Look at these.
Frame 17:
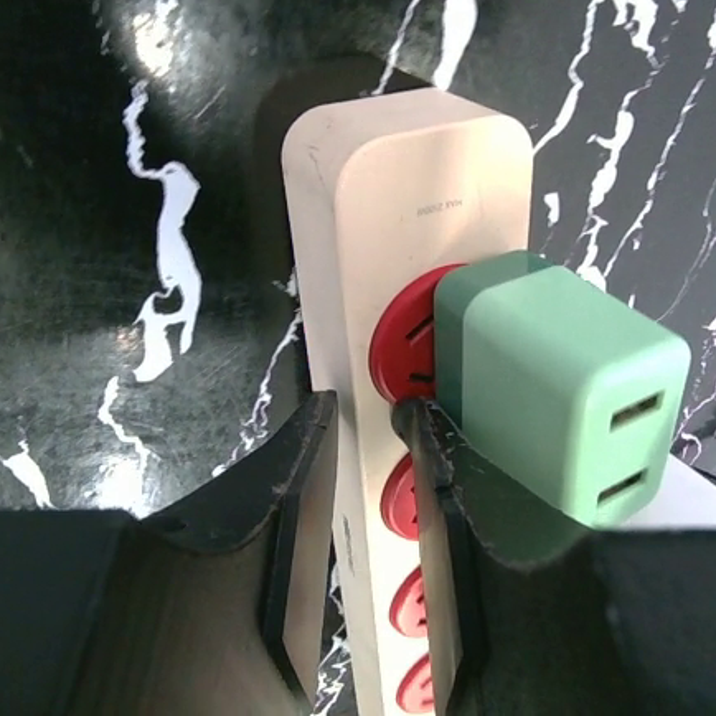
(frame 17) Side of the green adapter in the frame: right.
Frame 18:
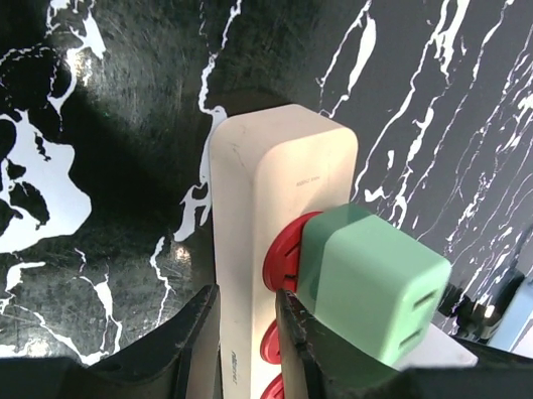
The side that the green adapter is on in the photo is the right.
